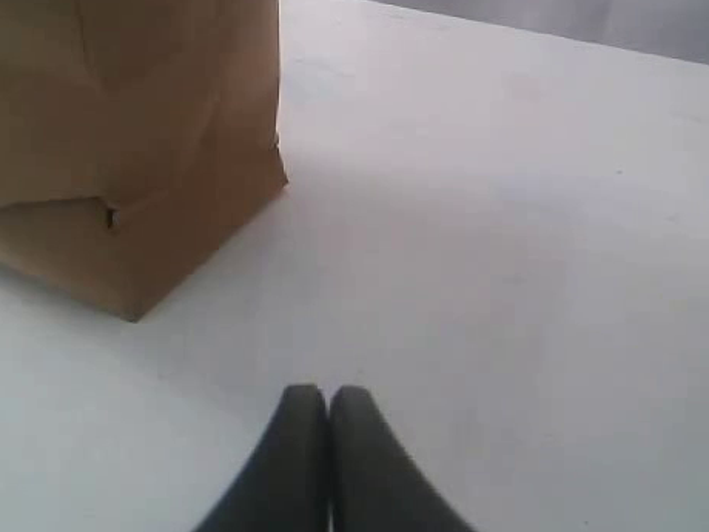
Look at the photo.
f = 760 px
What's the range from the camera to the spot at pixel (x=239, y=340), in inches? ~13.2 inches.
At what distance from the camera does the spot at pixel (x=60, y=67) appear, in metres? ~0.266 metres.
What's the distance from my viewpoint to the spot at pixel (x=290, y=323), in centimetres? ~35.0 centimetres.
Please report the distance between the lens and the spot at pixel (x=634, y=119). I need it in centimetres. ~56.8 centimetres.
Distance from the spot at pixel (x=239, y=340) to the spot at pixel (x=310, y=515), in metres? ~0.255 metres.
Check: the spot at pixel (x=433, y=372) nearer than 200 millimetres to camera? Nope.
